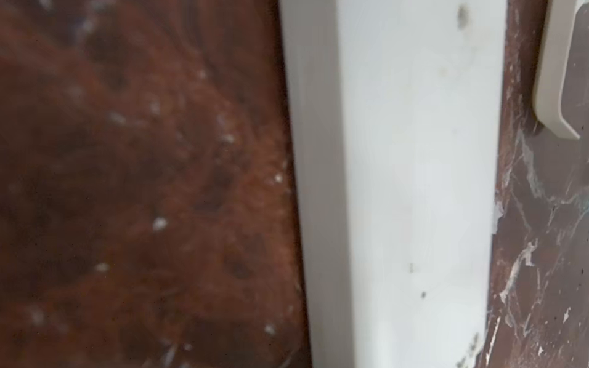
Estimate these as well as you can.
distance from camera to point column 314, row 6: 6.6 centimeters.
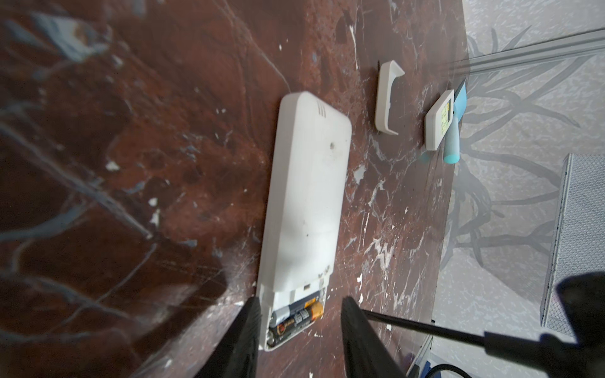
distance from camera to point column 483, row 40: 55.5 centimeters.
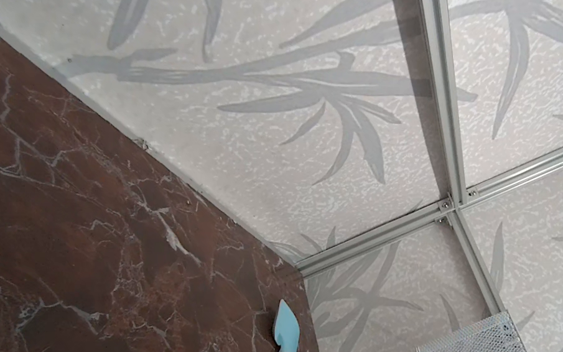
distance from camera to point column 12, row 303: 32.5 centimeters.
